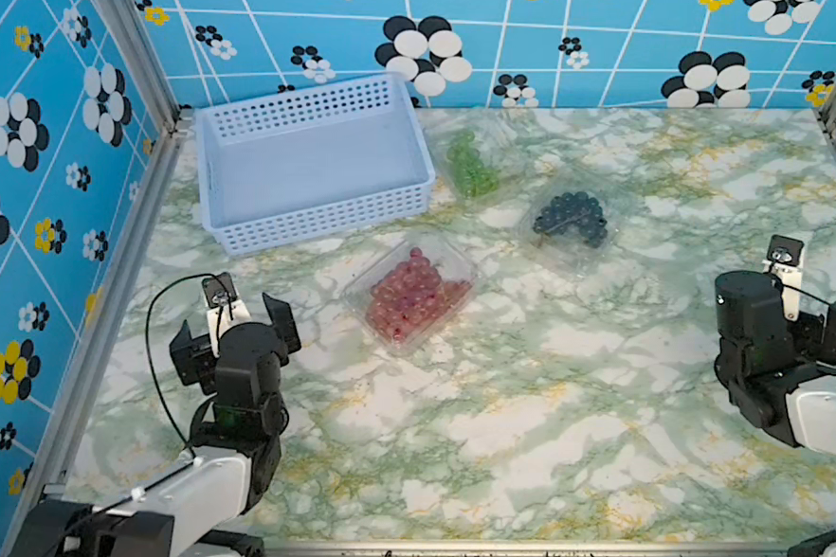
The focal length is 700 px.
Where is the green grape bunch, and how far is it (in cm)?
(469, 170), 112.4 cm
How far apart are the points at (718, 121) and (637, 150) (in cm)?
16.7
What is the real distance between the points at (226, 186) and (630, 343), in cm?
66.1
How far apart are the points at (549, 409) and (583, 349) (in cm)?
10.6
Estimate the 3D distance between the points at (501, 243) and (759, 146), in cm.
48.9
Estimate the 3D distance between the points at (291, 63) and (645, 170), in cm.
62.2
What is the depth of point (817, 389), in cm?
63.5
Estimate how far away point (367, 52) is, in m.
1.179
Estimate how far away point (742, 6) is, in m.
1.107
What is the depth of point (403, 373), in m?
0.932
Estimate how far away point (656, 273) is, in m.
1.029
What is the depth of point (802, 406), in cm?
62.8
